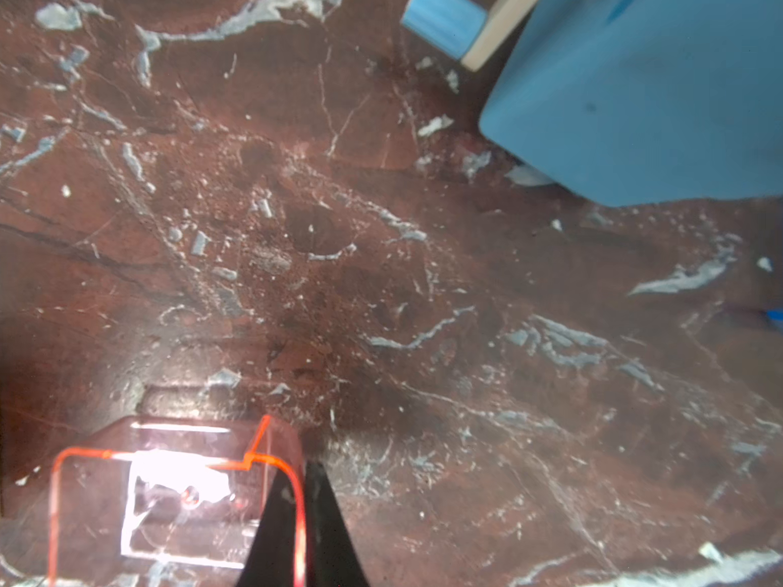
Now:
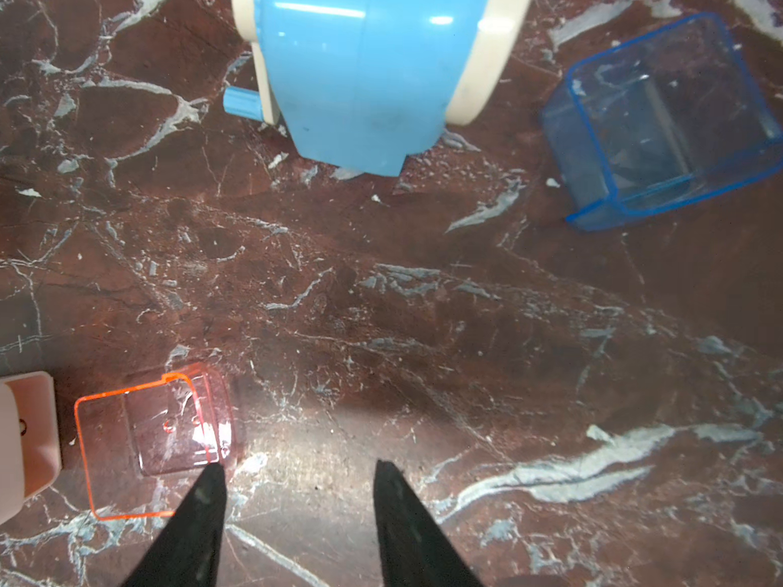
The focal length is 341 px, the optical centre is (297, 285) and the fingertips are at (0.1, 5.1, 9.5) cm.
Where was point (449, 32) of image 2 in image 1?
out of view
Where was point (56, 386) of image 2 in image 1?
[0, 396]
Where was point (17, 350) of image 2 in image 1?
out of view
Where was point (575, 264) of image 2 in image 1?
[754, 368]
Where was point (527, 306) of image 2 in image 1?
[688, 405]
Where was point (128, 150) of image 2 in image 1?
[184, 26]
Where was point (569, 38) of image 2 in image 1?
out of view
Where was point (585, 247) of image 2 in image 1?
[770, 350]
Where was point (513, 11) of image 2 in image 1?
out of view
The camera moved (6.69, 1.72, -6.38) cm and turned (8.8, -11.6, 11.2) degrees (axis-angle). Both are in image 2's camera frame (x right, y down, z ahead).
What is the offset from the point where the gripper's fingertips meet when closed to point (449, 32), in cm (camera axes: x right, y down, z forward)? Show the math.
Same point in image 1: out of view, so can't triangulate
Estimated depth ≈ 8.2 cm
Right of the camera ≈ 3.7 cm
Down from the camera ≈ -5.7 cm
Offset = (right, down, depth) − fingertips = (3.7, -5.7, 8.2) − (0.1, 5.1, 9.5) = (3.6, -10.8, -1.3) cm
Between the fingers? no
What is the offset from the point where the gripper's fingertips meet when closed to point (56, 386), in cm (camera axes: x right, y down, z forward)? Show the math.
Same point in image 1: (0, 396)
Lens distortion: small
Without the rotation = (0, 396) rotated by (-8.8, 11.6, -11.2) degrees = (117, 485)
Parallax in y = 485 − 386 = 99 px
Pixels from centre = 485 − 285 = 200 px
Depth = (focal length × move down − pixels from centre × move ahead) / parallax = (341 × 1.72 − 200 × (-6.38)) / 99 = (586.52 − (-1276)) / 99 = 1862.52 / 99 = 18.8 cm
Right of the camera ≈ -13.3 cm
Down from the camera ≈ 5.3 cm
Offset = (right, down, depth) − fingertips = (-13.3, 5.3, 18.8) − (0.1, 5.1, 9.5) = (-13.4, 0.2, 9.3) cm
Between the fingers? no
